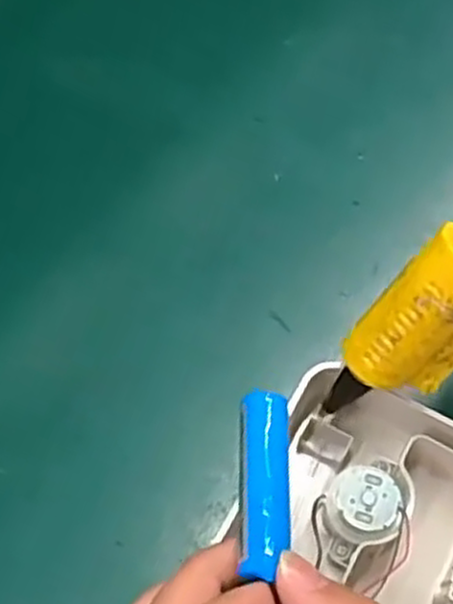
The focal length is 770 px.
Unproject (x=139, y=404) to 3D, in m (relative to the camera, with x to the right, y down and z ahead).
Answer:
(-0.040, 0.048, 0.364)

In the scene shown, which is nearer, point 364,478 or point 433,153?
point 364,478

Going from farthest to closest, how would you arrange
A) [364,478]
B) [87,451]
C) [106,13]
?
[106,13], [87,451], [364,478]

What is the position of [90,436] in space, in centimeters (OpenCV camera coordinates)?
(-6.2, 6.2, 35.8)

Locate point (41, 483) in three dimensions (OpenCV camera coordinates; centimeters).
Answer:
(-8.2, 8.1, 34.9)

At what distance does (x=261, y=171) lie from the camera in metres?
0.415

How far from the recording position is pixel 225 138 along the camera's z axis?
16.58 inches

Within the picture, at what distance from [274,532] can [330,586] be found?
0.083 ft

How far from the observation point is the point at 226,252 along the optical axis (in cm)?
39.5

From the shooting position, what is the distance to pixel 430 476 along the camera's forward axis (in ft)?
1.084

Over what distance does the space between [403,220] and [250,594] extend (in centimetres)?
22.3

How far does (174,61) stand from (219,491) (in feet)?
0.803

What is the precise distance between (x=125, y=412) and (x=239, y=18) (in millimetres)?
250

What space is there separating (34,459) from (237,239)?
5.71 inches

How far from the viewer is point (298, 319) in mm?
378

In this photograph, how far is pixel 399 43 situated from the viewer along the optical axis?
45.2cm

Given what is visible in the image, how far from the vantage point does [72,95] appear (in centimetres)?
43.3

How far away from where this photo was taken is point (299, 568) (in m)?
0.249

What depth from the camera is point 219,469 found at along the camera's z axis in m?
0.349

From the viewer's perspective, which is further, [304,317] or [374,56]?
[374,56]

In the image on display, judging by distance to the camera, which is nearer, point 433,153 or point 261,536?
point 261,536

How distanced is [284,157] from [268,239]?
51mm

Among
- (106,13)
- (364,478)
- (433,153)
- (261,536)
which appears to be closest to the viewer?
(261,536)
